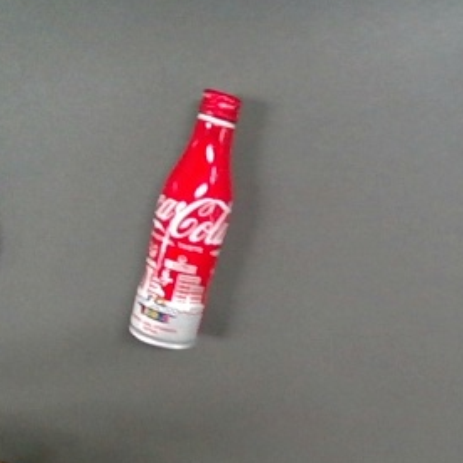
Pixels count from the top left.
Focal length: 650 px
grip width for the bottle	5.0 cm
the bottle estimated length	18.5 cm
